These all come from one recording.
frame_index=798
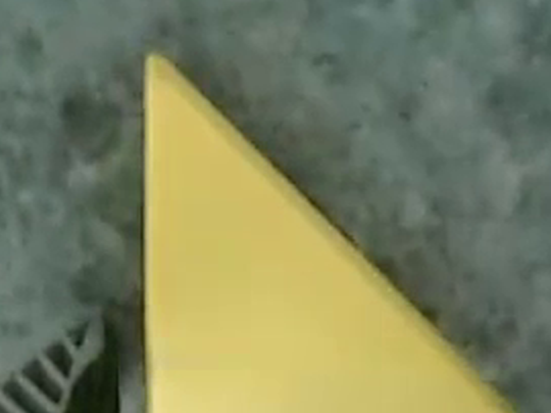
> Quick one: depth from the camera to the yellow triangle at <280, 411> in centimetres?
11.7 centimetres
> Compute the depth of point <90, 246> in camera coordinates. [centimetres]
11.7 centimetres
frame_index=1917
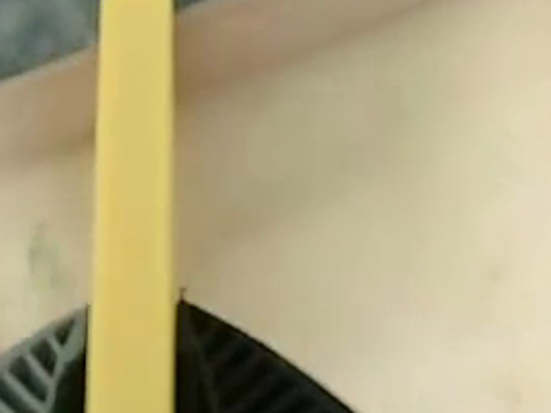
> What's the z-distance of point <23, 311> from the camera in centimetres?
12.3 centimetres
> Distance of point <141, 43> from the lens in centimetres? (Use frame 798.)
10.8 centimetres
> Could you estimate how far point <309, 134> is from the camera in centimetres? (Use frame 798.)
11.3 centimetres
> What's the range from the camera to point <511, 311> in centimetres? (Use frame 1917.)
13.0 centimetres
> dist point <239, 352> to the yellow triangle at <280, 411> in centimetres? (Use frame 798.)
1.0 centimetres
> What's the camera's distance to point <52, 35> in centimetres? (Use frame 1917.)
11.1 centimetres
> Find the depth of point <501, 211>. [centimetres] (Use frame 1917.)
12.4 centimetres
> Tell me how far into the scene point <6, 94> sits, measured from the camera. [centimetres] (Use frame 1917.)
10.6 centimetres
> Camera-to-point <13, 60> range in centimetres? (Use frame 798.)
10.8 centimetres
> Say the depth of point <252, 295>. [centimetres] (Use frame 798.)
11.2 centimetres
